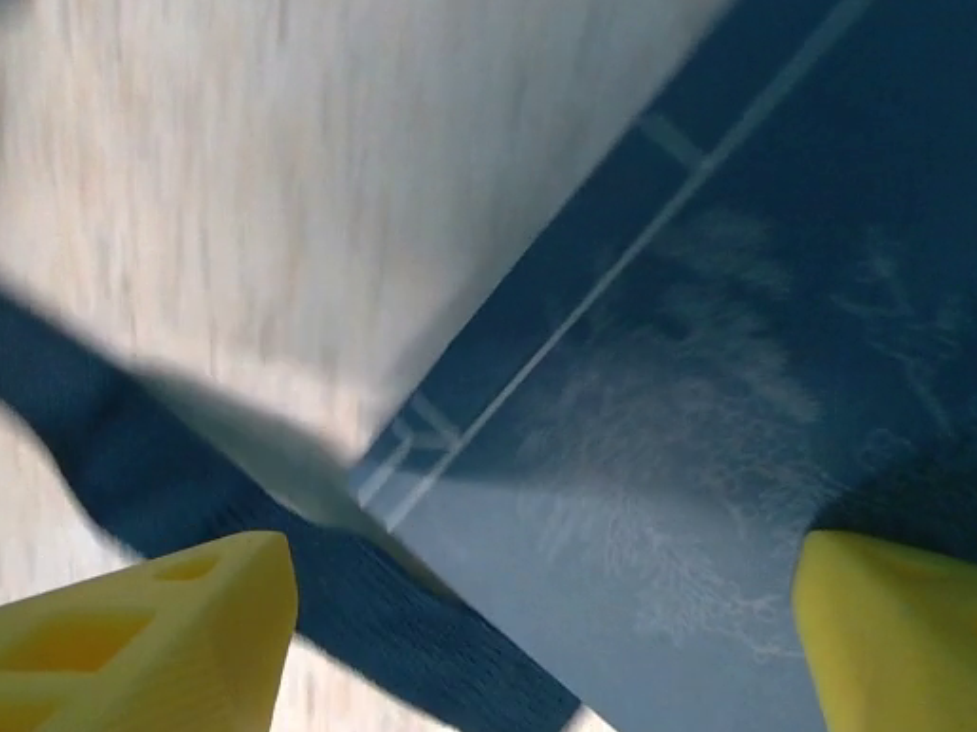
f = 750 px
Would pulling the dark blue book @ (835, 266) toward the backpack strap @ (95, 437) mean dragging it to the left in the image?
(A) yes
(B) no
(A) yes
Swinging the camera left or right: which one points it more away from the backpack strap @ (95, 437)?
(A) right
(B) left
(A) right
